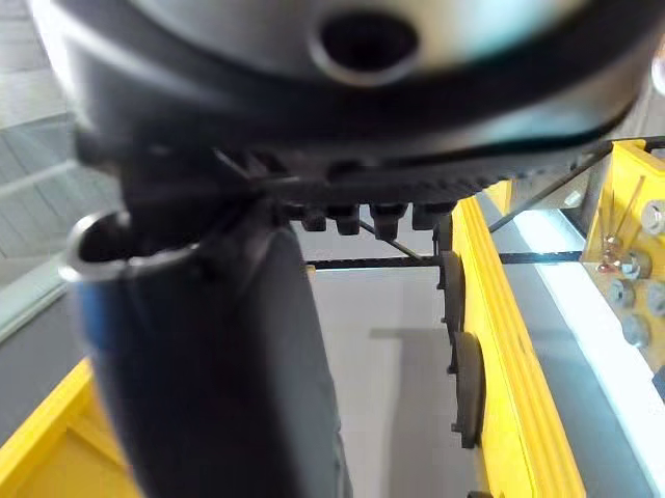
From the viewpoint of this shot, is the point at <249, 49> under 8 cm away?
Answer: Yes.
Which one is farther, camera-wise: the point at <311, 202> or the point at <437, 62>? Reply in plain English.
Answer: Between the point at <311, 202> and the point at <437, 62>, the more distant from the lens is the point at <311, 202>.
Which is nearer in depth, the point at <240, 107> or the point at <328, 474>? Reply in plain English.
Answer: When the point at <240, 107> and the point at <328, 474> are compared by distance to the camera, the closer is the point at <240, 107>.
